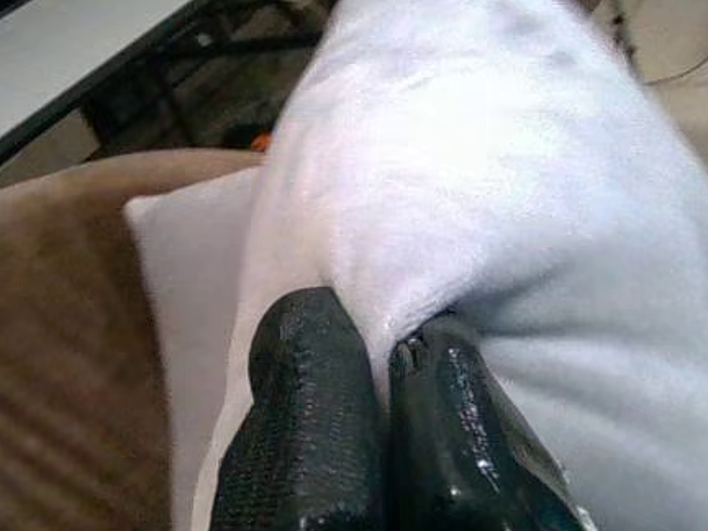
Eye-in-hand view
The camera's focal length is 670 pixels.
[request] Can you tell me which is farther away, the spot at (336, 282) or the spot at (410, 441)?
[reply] The spot at (336, 282) is further.
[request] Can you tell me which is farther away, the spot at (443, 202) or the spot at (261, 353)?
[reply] The spot at (443, 202) is further.
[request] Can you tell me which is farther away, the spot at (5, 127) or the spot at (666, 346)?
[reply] The spot at (5, 127) is further.
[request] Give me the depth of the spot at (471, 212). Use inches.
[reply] Close to 3.9 in.
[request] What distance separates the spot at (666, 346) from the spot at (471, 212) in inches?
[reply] Somewhere around 1.8 in.
